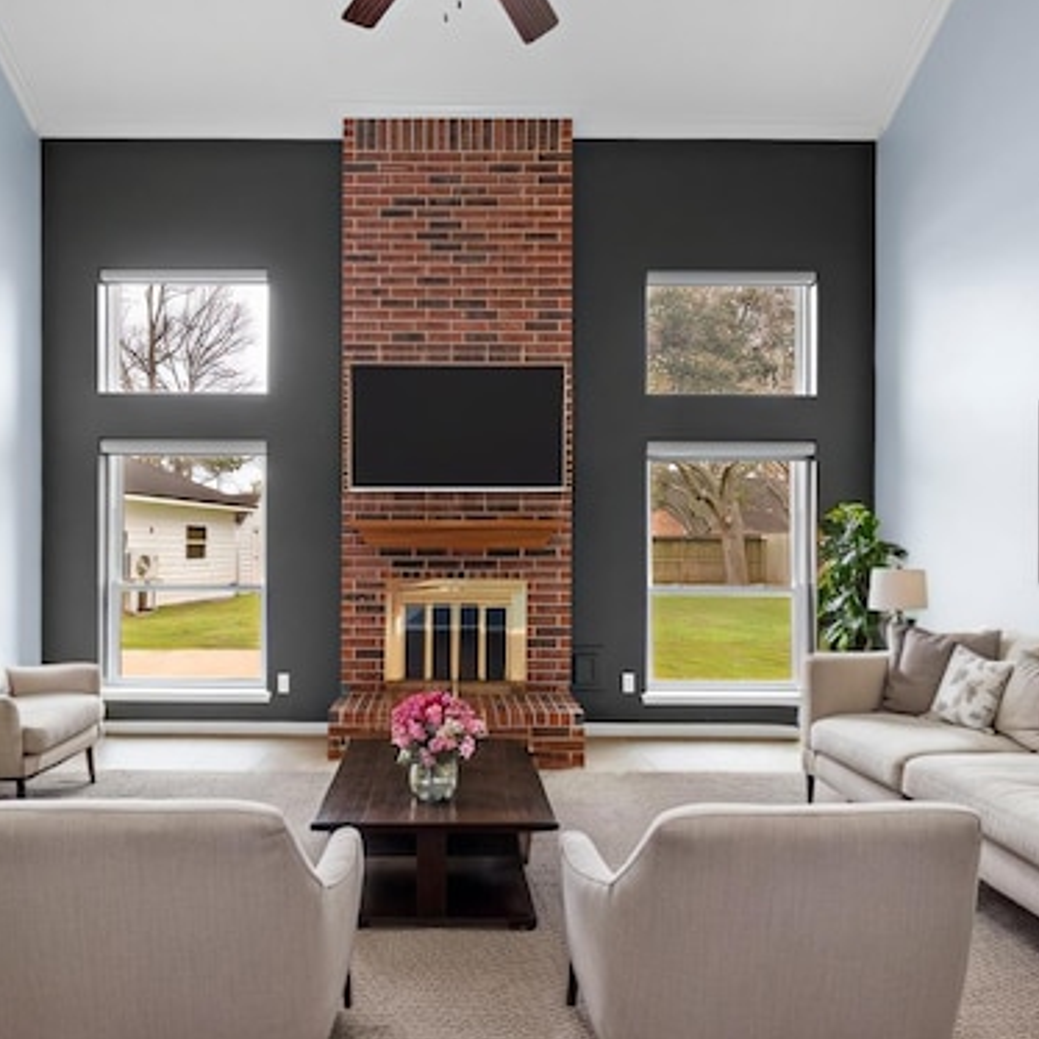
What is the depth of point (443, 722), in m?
3.252
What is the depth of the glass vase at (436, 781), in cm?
326.2
